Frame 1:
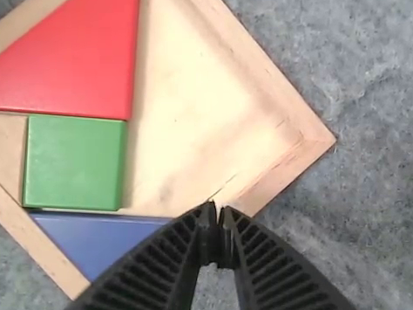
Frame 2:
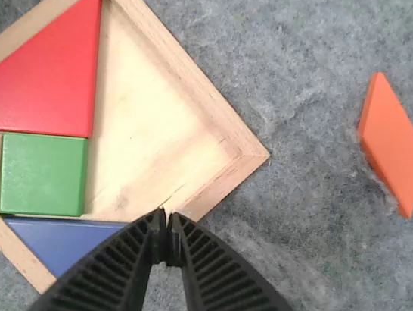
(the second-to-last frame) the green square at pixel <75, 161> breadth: 1.5 in
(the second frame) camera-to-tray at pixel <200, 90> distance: 6.7 in
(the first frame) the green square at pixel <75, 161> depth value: 6.2 in
